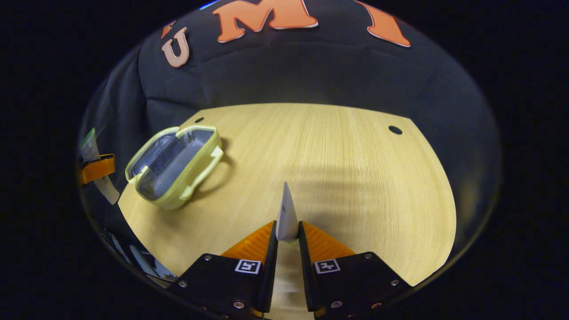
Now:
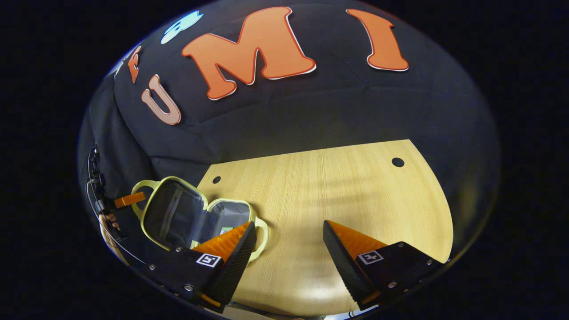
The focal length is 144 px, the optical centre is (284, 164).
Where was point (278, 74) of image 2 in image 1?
[283, 25]
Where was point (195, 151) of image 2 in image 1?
[189, 93]
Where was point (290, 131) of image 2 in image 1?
[283, 78]
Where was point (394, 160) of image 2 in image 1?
[391, 127]
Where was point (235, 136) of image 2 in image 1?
[230, 78]
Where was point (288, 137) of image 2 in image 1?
[280, 84]
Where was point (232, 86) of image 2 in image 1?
[241, 32]
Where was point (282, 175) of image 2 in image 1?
[262, 119]
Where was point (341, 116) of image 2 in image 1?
[337, 70]
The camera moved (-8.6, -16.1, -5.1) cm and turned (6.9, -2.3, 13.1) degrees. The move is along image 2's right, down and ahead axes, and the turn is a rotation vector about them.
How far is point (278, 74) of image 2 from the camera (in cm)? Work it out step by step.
In image 1: (283, 25)
Lens distortion: too large to triangulate
Estimated depth ~ 34.1 cm
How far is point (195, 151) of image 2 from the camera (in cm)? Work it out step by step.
In image 1: (189, 93)
Lens distortion: too large to triangulate
Estimated depth ~ 67.8 cm
